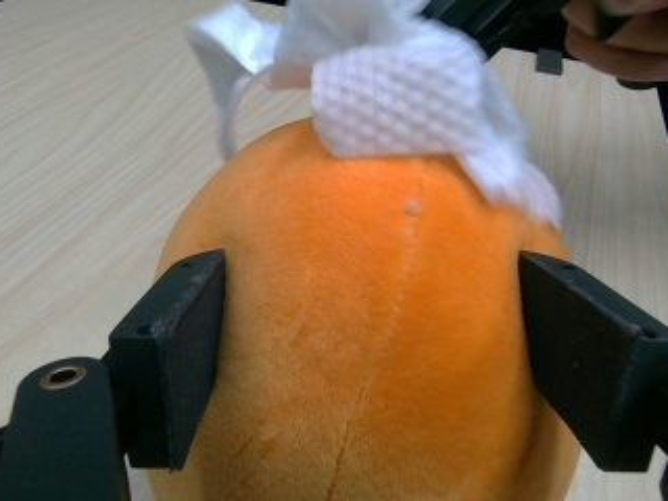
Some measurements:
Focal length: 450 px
Question: how far between the spot at pixel <487, 232> and the plush ball near <378, 335>
[cm] Tell me briefly.
Answer: About 3.0 centimeters apart.

Question: what is distance of the plush ball near <378, 335> to the camera
[cm] Tell me briefly.
Answer: Approximately 7.3 centimeters.

Question: Estimate the camera's range to the spot at pixel <134, 387>. [cm] Answer in a sentence.
Answer: It's roughly 6.2 centimeters from the lens.

Question: Need depth of the spot at pixel <222, 464> from the camera. [cm] Tell me briefly.
Answer: Close to 7.4 centimeters.

Question: How far is the spot at pixel <600, 341> from me, looking through this camera, in cm? Tell me briefly.
Answer: Roughly 6.7 centimeters.

Question: For this image, determine the depth of the spot at pixel <514, 328>. [cm] Tell me briefly.
Answer: Estimated at 8.1 centimeters.

